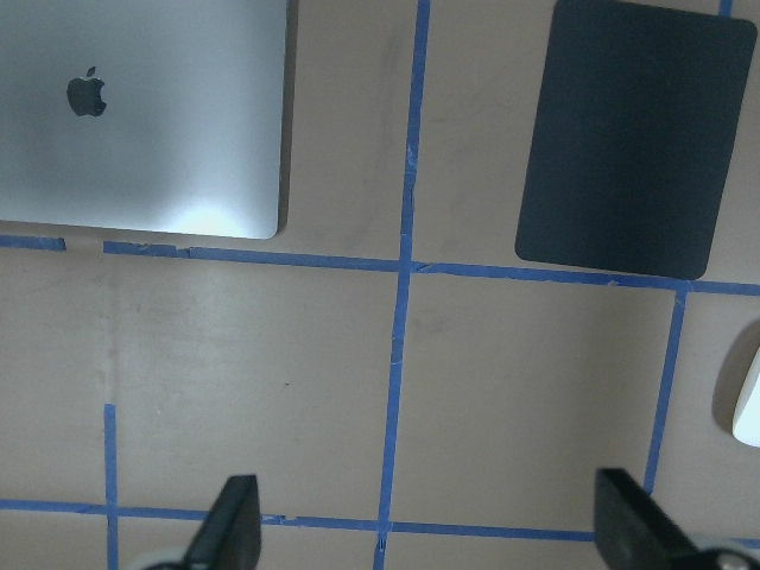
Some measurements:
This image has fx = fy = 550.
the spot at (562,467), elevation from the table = 0.00 m
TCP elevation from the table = 0.31 m
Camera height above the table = 0.46 m
